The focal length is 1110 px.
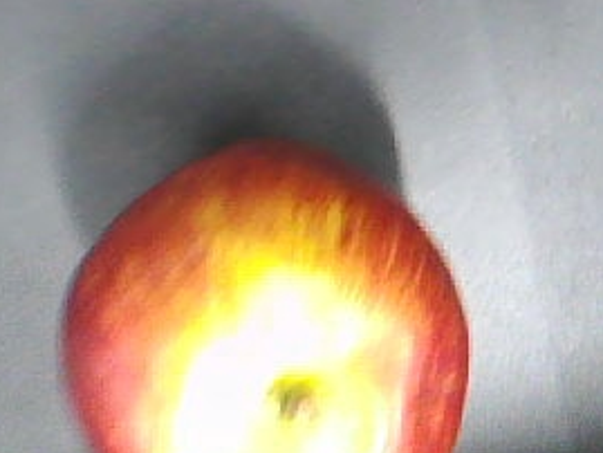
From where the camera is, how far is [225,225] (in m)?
0.175

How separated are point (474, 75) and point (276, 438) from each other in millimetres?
95

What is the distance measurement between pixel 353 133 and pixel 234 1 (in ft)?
0.121

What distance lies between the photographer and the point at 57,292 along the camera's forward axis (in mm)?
252

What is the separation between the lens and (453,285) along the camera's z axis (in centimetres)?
18.7

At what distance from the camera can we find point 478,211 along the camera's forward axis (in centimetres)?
24.3

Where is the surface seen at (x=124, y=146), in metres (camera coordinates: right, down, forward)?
(-0.038, -0.017, 0.242)

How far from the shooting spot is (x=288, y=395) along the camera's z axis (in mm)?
174

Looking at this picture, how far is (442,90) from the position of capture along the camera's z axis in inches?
9.28

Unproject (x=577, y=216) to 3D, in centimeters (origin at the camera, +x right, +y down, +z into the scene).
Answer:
(5.7, -0.2, 24.2)

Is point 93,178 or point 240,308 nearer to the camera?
point 240,308

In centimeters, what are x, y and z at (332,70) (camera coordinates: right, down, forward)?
(0.6, -3.2, 23.5)

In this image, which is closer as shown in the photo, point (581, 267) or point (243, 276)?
point (243, 276)

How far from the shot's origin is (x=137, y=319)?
0.582 feet

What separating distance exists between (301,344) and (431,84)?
0.083 metres

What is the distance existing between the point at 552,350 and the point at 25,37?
0.133 m

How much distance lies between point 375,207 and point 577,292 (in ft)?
0.274

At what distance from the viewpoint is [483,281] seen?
247mm

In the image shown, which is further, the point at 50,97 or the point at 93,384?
the point at 50,97

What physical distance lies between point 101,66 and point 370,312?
0.096m

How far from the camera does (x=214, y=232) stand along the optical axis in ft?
0.575
